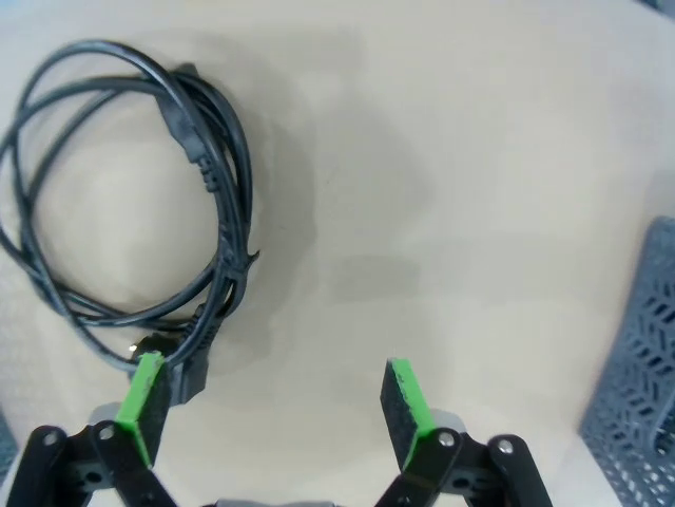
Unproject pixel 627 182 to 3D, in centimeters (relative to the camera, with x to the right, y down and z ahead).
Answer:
(18.8, -5.2, 19.6)

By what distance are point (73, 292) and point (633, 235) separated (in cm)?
36.0

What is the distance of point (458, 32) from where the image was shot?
0.534 ft

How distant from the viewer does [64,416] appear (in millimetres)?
217

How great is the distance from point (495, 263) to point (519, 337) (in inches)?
2.26

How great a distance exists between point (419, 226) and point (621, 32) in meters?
0.19

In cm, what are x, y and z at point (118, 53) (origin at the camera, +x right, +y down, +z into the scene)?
(-9.2, -8.7, 12.6)

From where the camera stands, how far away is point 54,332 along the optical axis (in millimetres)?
195

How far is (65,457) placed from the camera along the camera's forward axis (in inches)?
2.84

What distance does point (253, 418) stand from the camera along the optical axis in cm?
22.5

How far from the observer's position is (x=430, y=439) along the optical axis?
0.09 metres

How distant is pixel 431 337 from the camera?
216mm

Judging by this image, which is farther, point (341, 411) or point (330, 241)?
point (341, 411)

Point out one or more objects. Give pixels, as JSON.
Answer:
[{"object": "cable", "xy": [240, 226]}]

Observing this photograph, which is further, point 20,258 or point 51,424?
point 51,424

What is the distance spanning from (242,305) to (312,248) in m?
0.05

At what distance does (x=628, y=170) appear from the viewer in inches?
7.63

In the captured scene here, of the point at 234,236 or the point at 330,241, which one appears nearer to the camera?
the point at 234,236
